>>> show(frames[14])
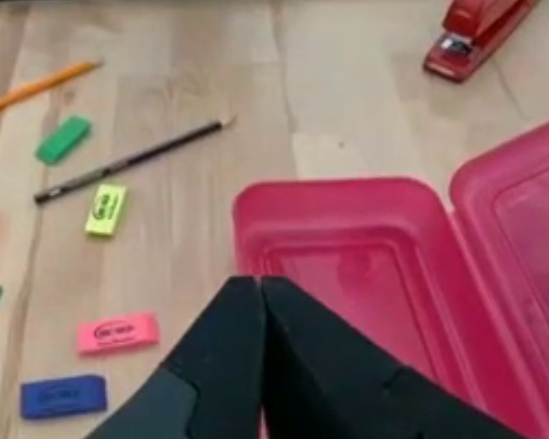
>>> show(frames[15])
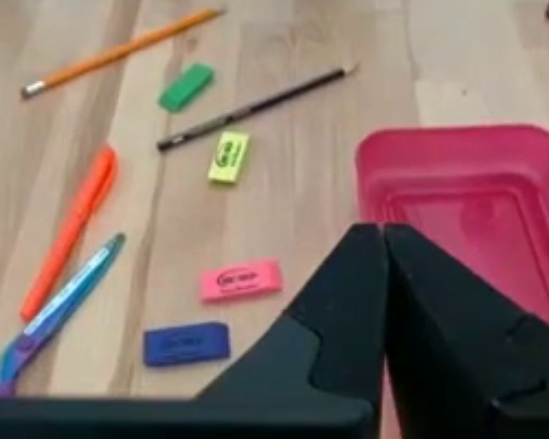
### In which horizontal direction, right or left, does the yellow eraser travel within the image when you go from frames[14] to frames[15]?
right

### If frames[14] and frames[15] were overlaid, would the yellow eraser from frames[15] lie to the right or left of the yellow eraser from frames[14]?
right

